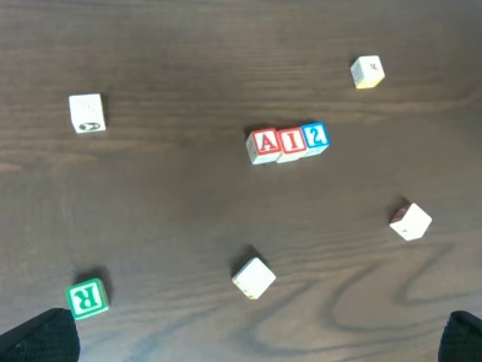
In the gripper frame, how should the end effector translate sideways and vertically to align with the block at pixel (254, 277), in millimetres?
In the end effector's frame, pointing the fingers straight at the block at pixel (254, 277) calls for a shift of 1 millimetre left and 184 millimetres down.

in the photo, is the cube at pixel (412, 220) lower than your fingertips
No.

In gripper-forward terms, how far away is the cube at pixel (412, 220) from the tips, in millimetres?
The axial distance from the jaws to the cube at pixel (412, 220) is 335 millimetres.

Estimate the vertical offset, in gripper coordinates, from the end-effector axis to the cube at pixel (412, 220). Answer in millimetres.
The TCP, moving up or down in the gripper's own frame to center on the cube at pixel (412, 220), needs to go 165 millimetres down.

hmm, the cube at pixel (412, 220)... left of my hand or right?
From the hand's current position, the cube at pixel (412, 220) is to the right.

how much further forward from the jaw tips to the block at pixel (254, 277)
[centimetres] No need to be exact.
For the fingertips to be even with the block at pixel (254, 277), the arm must advance 25 centimetres.

